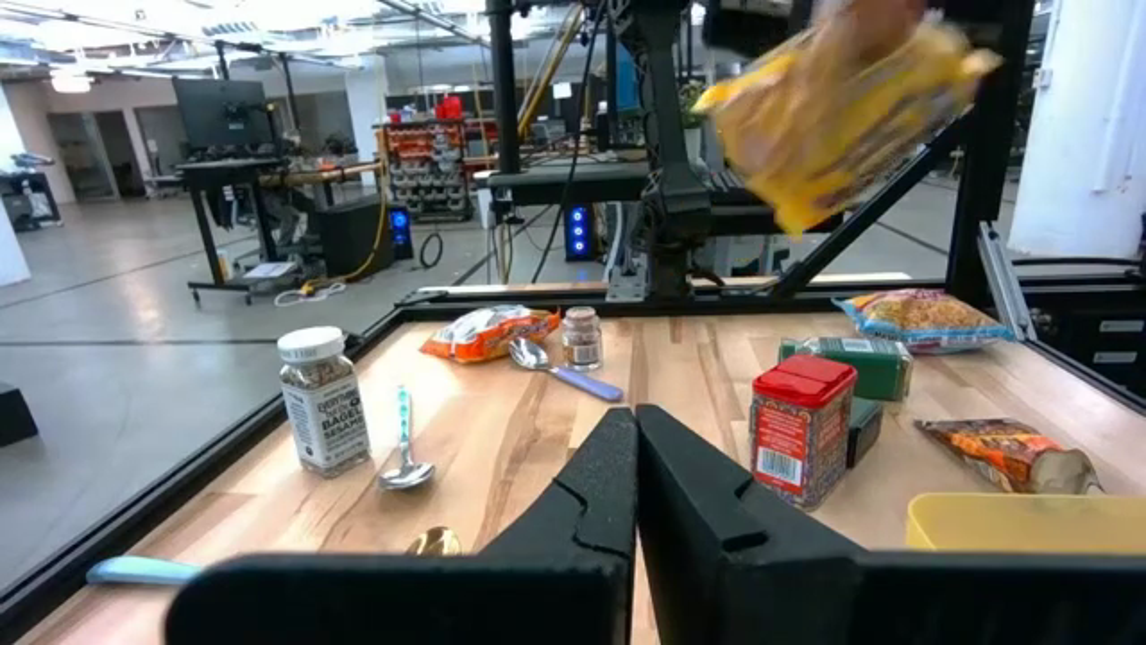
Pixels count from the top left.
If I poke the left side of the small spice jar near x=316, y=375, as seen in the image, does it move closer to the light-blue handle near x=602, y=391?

yes

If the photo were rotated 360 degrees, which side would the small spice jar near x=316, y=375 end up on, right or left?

left

